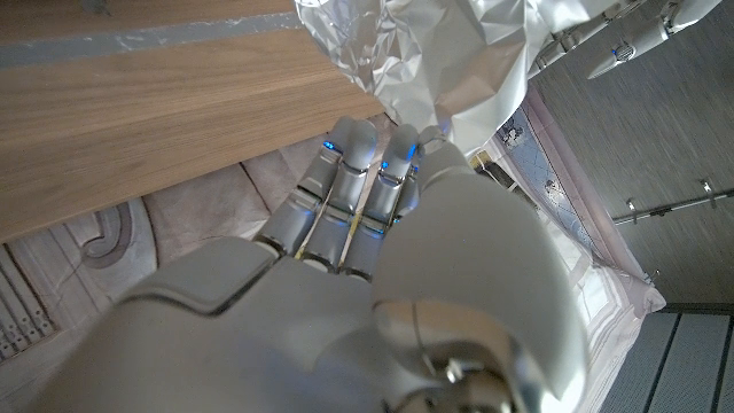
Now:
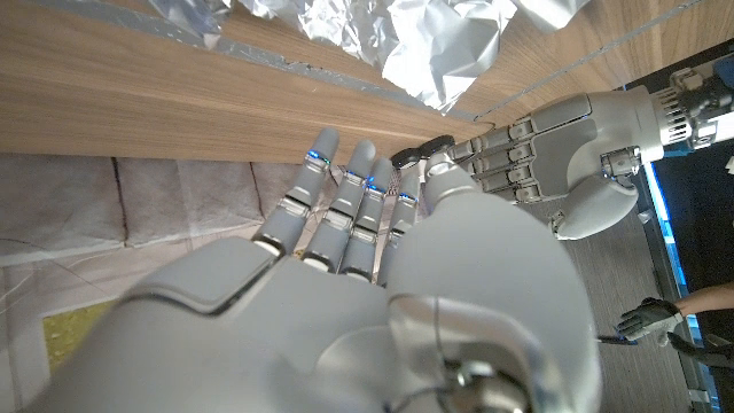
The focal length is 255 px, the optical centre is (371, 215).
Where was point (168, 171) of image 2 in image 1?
[276, 160]
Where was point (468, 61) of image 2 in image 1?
moved
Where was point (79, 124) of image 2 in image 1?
[226, 136]
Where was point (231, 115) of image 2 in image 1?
[316, 86]
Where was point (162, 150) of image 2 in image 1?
[270, 143]
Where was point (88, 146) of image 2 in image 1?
[229, 156]
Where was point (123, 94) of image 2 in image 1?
[252, 96]
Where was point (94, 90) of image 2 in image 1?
[237, 99]
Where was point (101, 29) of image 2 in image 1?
[246, 41]
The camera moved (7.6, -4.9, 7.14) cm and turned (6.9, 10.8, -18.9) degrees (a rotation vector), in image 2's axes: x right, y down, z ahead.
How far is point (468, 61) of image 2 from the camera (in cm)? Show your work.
Same point in image 1: it moved, so can't triangulate
Depth ≈ 17.1 cm
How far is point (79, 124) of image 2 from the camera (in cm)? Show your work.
Same point in image 1: (226, 136)
Lens distortion: small
With the camera's turn undone = (226, 136) rotated by (-6.9, -10.8, 18.9) degrees = (196, 107)
Shift in x = 196 - 79 = 117 px
Pixels from centre = 196 - 371 = -175 px
Depth = (focal length * move right - pixels from centre * move ahead) / shift = (255 * 7.6 - (-175) * 7.14) / 117 = (1938 - (-1249.5)) / 117 = 3187.5 / 117 = 27.2 cm
